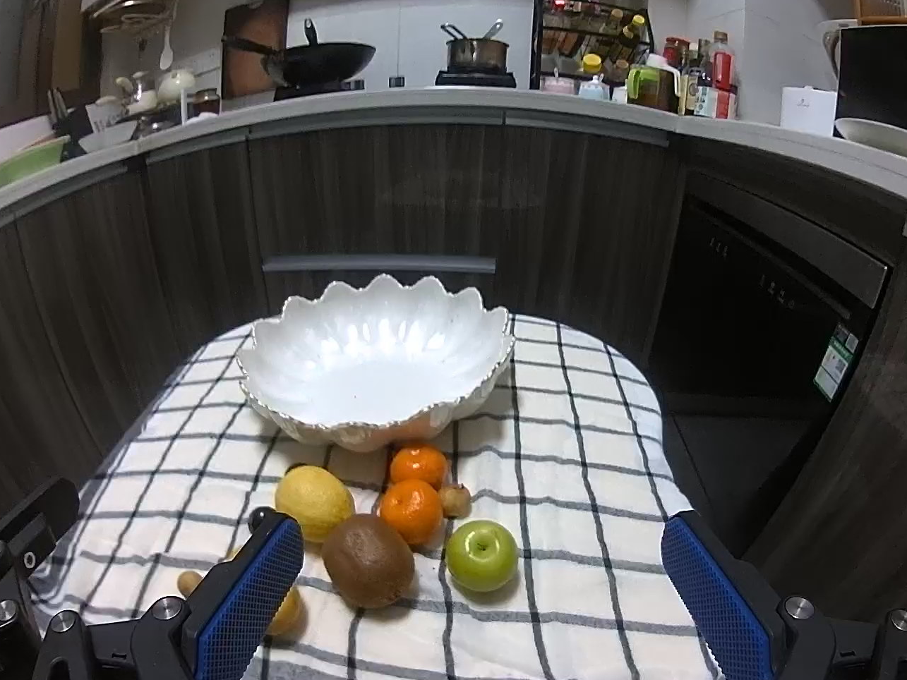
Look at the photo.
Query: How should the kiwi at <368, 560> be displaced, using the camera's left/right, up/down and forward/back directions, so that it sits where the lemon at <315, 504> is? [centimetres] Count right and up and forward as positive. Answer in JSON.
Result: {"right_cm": -4.6, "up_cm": 2.5, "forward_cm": 3.4}
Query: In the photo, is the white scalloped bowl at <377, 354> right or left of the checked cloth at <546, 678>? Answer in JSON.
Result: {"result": "left"}
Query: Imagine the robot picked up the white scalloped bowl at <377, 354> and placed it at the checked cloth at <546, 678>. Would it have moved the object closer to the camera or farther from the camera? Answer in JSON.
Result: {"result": "closer"}
